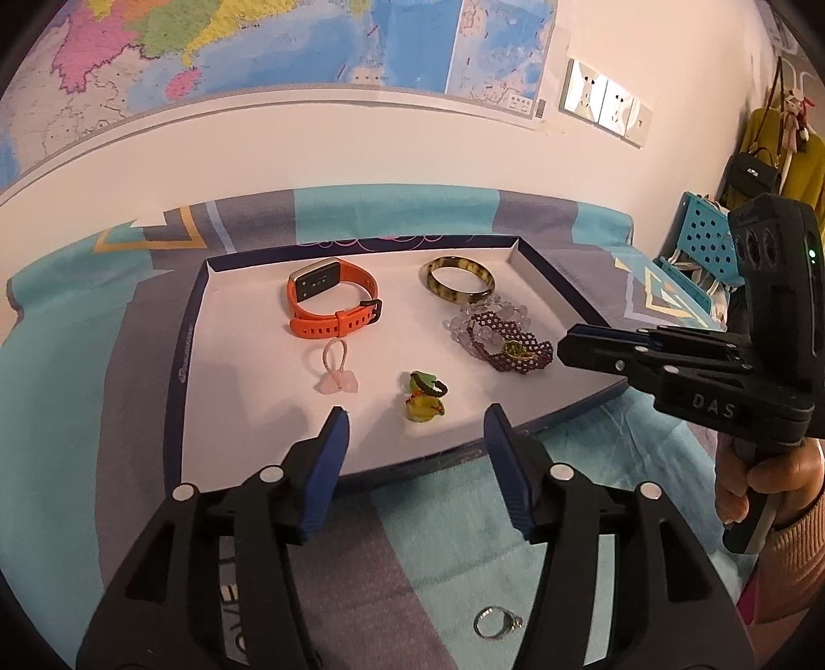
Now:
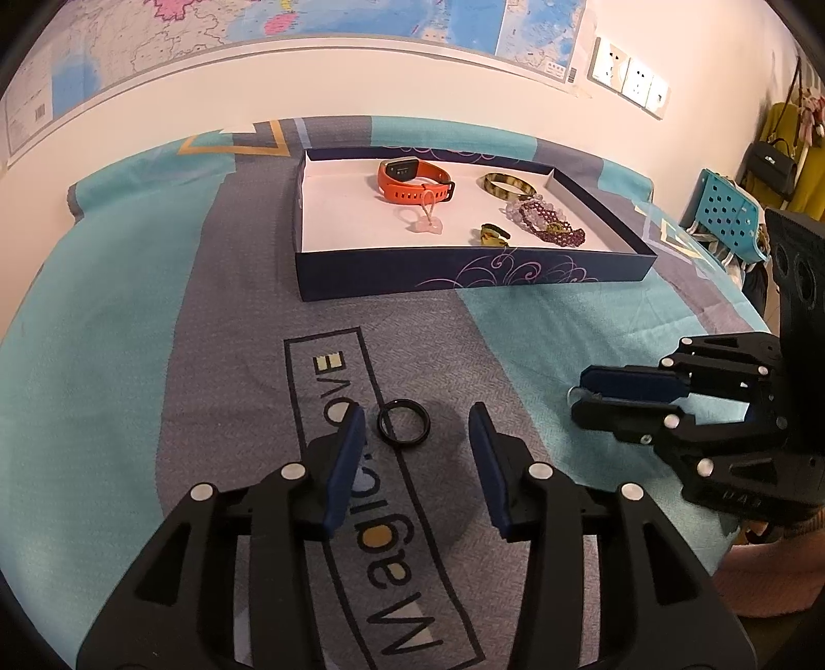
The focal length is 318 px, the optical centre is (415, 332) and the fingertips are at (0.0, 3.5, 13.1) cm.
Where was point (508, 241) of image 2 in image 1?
[443, 400]
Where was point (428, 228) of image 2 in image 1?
[338, 388]
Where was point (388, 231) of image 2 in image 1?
[290, 394]
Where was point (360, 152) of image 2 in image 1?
[270, 255]
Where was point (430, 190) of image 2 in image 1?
[347, 319]
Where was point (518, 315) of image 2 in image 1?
[448, 519]
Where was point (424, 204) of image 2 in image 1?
[342, 334]
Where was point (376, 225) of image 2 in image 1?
[276, 386]
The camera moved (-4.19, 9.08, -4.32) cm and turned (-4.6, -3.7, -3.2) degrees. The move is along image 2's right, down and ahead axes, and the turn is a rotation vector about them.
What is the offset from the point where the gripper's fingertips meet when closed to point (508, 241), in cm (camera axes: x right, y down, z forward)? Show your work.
In image 1: (443, 400)
Lens distortion: small
Corrected for the turn = (443, 400) rotated by (4.6, 3.7, 3.2) degrees = (460, 376)
Shift in y = 376 - 241 = 135 px
Pixels from centre = 376 - 332 = 44 px
Depth = (focal length * move down - pixels from centre * move ahead) / shift = (318 * 9.08 - 44 * (-4.32)) / 135 = (2887.44 - (-190.08)) / 135 = 3077.52 / 135 = 22.8 cm
Right of the camera ≈ 7.1 cm
Down from the camera ≈ -6.9 cm
From the fingertips = (right, down, depth) - fingertips = (7.1, -6.9, 22.8) - (0.0, 3.5, 13.1) = (7.1, -10.4, 9.7) cm
Between the fingers? no
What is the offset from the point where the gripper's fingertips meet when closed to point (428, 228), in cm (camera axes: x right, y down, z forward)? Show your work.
In image 1: (338, 388)
Lens distortion: small
Corrected for the turn = (338, 388) rotated by (4.6, 3.7, 3.2) degrees = (358, 358)
Shift in y = 358 - 228 = 130 px
Pixels from centre = 358 - 332 = 26 px
Depth = (focal length * move down - pixels from centre * move ahead) / shift = (318 * 9.08 - 26 * (-4.32)) / 130 = (2887.44 - (-112.32)) / 130 = 2999.76 / 130 = 23.1 cm
Right of the camera ≈ 1.0 cm
Down from the camera ≈ -7.9 cm
From the fingertips = (right, down, depth) - fingertips = (1.0, -7.9, 23.1) - (0.0, 3.5, 13.1) = (1.0, -11.4, 10.0) cm
Between the fingers? no
